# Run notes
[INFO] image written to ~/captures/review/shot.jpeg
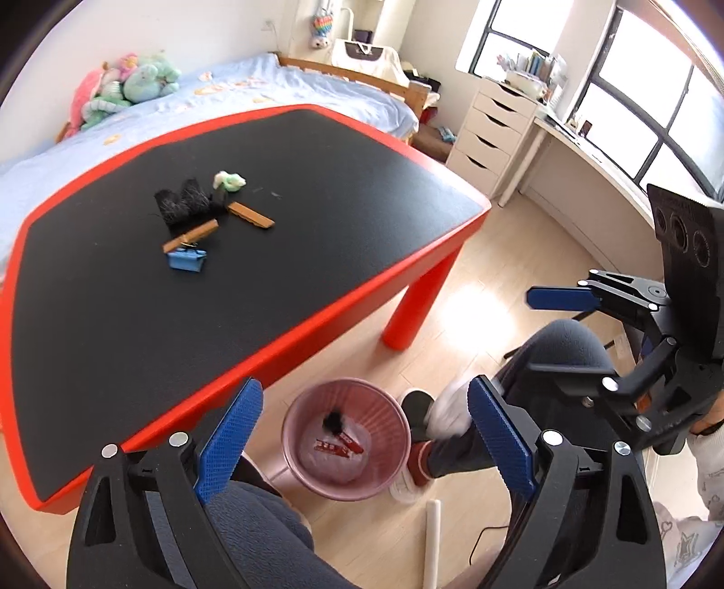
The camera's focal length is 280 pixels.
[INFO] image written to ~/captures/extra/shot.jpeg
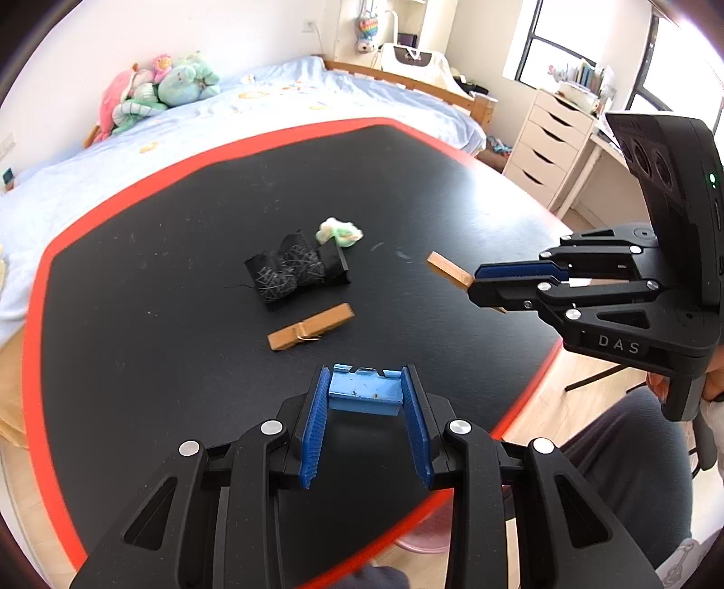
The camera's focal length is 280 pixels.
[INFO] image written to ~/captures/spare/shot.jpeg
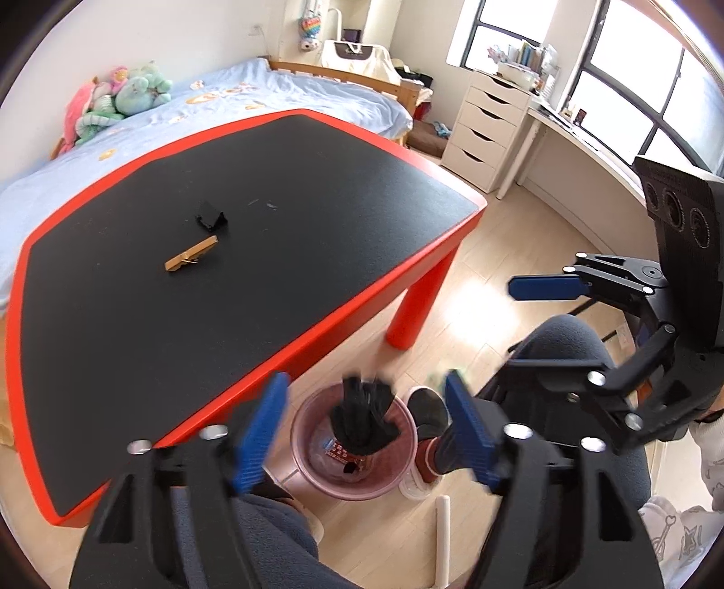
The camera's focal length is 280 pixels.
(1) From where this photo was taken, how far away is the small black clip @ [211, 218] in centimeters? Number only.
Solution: 26.0
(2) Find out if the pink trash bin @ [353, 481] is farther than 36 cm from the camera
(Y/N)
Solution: Y.
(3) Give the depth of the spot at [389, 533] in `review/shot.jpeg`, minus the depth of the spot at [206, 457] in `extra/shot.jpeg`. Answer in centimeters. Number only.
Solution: 40.9
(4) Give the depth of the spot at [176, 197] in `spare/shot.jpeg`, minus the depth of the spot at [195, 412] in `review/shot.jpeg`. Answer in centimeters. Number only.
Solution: 13.3
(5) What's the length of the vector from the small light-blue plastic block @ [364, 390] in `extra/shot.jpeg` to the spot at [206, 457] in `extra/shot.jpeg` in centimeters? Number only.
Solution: 6.8
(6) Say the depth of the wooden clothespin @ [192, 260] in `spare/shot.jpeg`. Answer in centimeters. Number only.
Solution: 23.0
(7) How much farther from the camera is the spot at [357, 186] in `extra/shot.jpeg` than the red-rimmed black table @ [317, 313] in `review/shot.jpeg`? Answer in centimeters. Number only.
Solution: 9.6
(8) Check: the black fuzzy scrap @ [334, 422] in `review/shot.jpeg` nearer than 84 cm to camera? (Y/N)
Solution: Y.
